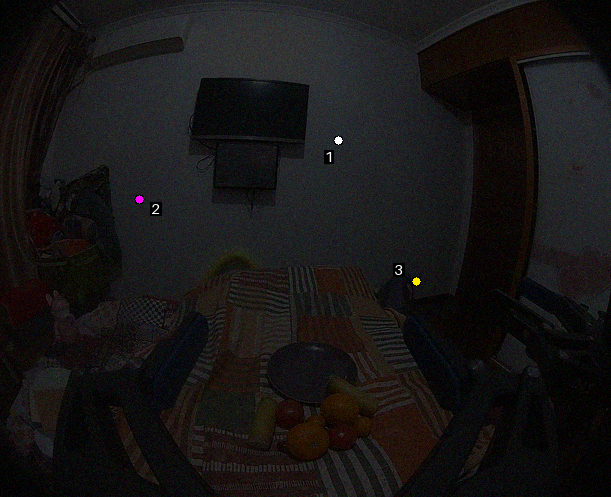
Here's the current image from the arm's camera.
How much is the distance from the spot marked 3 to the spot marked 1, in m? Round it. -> 1.4 m.
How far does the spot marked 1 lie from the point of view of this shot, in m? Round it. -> 1.5 m.
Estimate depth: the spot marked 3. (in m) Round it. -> 2.0 m.
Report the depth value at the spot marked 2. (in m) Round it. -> 1.3 m.
